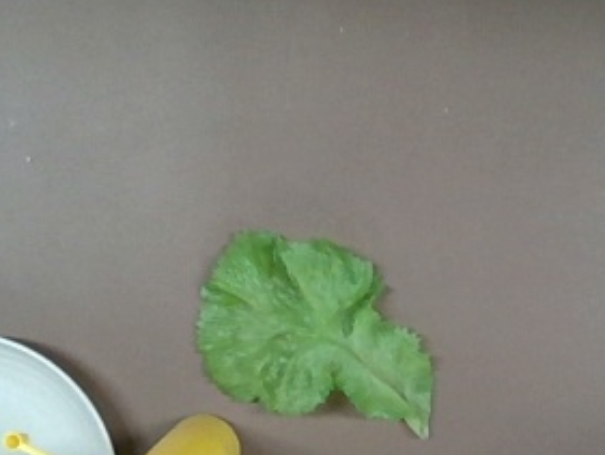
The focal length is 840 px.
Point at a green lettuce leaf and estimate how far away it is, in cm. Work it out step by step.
Pixel: (291, 326)
Opposite edges: (201, 310), (422, 346)
Span in the image = √((422 − 201)² + (346 − 310)²) = 224 px
Real span ≈ 14.4 cm
Depth = focal length × real span ÷ span in the image = 840 × 14.4 ÷ 224 = 54.0 cm
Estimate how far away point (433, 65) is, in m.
0.519
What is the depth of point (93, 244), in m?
0.536
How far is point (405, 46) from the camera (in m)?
0.518
